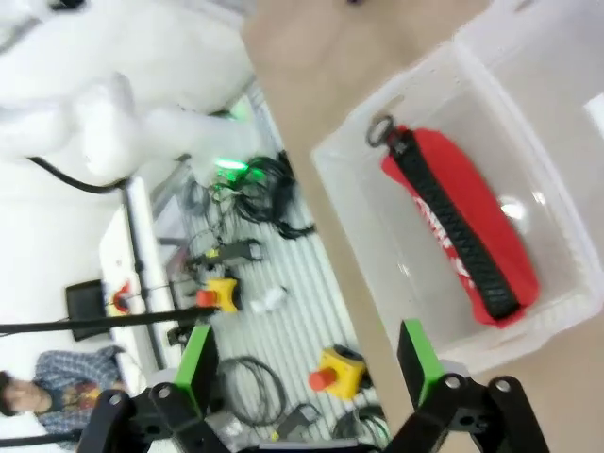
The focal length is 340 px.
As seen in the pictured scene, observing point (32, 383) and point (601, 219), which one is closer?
point (601, 219)

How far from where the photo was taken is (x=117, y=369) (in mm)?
1238

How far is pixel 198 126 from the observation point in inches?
26.76

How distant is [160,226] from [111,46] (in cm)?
84.6

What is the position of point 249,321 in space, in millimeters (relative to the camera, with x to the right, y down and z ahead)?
(-135, 212, 798)

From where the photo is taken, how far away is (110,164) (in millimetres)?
524

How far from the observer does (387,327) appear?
1.097 ft

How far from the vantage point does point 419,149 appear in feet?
0.967

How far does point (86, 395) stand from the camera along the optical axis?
1.223 metres

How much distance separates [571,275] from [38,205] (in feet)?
9.412

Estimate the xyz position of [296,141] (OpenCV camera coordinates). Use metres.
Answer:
(-0.014, -0.144, 0.523)

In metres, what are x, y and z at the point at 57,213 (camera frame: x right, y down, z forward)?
(-1.876, -0.147, 2.106)

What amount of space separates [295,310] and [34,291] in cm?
208.1

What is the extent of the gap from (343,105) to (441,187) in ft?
0.795

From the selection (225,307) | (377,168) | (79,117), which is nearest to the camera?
(377,168)

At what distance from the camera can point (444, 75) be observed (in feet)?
1.060

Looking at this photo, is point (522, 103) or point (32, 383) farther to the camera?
point (32, 383)

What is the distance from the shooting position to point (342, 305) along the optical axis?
24.64 inches

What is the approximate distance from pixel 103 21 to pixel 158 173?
28.51 inches

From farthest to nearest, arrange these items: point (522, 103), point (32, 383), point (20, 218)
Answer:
1. point (20, 218)
2. point (32, 383)
3. point (522, 103)

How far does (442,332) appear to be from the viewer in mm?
367

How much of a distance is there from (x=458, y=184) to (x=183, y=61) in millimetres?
1565

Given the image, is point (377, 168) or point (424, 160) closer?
point (424, 160)
